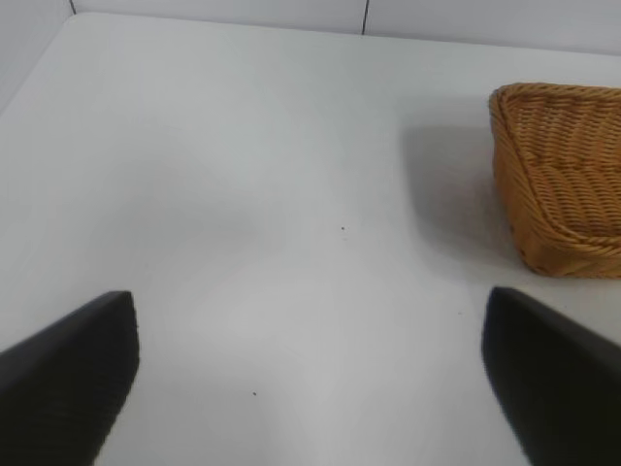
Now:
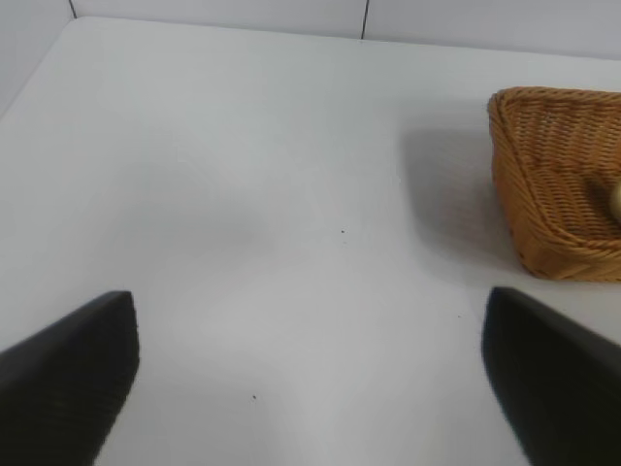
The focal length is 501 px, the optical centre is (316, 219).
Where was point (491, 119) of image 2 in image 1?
[492, 116]
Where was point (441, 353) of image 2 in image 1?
[442, 351]
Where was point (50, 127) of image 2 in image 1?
[50, 124]
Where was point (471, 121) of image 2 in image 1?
[472, 118]
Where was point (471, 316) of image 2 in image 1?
[471, 313]
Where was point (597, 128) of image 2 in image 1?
[598, 124]
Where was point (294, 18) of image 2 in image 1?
[294, 15]
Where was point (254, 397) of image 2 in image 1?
[254, 393]
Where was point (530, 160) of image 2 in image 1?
[531, 157]
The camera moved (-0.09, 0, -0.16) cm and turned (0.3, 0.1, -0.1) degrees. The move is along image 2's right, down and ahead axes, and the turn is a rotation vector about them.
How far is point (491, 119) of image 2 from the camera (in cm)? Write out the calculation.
In image 1: (492, 116)
Lens distortion: small
Corrected for the turn = (492, 116) rotated by (-0.3, -0.1, 0.1) degrees = (491, 119)
Disparity in x = 491 − 491 = 0 px, too small to triangulate
Estimated depth ≈ 46.9 cm
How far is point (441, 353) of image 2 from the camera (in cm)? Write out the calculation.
In image 1: (442, 351)
Lens distortion: small
Corrected for the turn = (442, 351) rotated by (-0.3, -0.1, 0.1) degrees = (441, 354)
Disparity in y = 354 − 353 = 1 px, too small to triangulate
Estimated depth ≈ 39.3 cm
